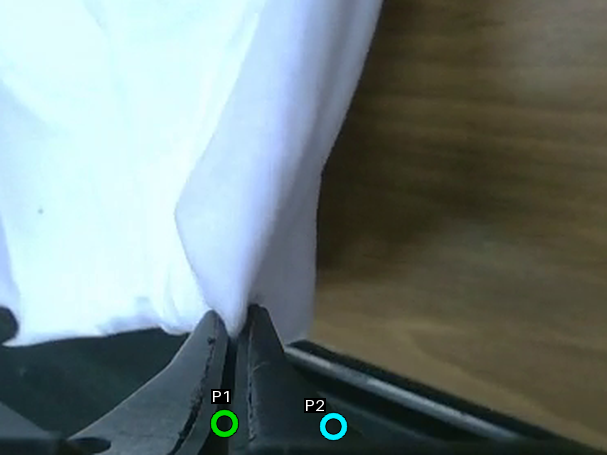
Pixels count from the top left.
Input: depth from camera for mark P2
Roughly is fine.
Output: 8 centimetres
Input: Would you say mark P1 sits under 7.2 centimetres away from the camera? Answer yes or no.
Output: no
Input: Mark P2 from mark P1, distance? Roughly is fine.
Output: 2 centimetres
